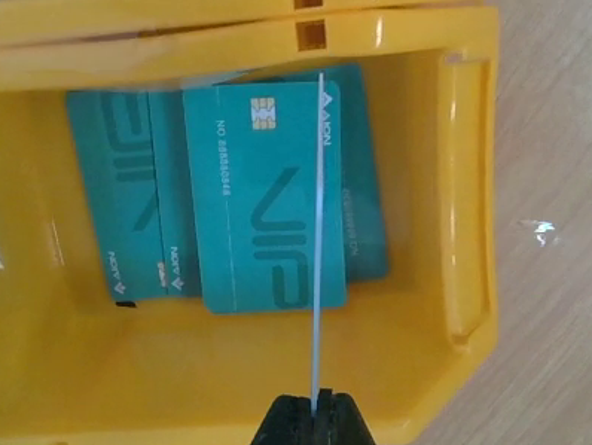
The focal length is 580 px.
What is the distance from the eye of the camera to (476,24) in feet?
0.53

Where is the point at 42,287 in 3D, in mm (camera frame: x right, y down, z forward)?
(-93, 24, 215)

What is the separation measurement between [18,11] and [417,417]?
0.492ft

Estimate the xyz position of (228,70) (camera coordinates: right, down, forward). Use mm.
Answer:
(-16, -36, 137)

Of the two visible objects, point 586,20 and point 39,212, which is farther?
point 39,212

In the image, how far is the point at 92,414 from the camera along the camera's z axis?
182 mm

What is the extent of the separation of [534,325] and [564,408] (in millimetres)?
45

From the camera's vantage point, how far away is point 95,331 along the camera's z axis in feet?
0.74

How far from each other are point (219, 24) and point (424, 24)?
1.98 inches

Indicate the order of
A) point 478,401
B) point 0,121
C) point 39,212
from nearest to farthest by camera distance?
point 0,121, point 39,212, point 478,401

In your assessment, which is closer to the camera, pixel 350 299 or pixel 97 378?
pixel 97 378

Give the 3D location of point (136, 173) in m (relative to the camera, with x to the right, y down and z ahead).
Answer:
(-0.060, -0.018, 0.219)

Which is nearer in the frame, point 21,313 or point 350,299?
point 21,313

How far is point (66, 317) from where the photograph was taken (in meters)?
0.23

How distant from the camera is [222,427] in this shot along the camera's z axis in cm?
17.3

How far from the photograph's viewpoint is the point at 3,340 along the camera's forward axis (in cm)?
18.8

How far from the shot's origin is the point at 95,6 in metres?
0.13

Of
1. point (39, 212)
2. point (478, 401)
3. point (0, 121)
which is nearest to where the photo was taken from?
point (0, 121)

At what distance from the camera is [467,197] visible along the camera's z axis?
181mm

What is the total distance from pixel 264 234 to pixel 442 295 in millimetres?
67

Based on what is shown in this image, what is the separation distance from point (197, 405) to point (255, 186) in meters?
0.08

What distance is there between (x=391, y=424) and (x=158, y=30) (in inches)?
4.88

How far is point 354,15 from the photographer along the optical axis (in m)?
0.13
